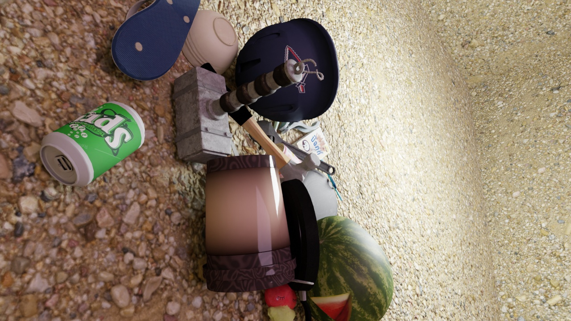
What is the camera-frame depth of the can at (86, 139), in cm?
62.5
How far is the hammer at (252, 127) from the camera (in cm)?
89.4
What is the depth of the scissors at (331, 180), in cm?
115.7
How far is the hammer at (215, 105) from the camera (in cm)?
73.8
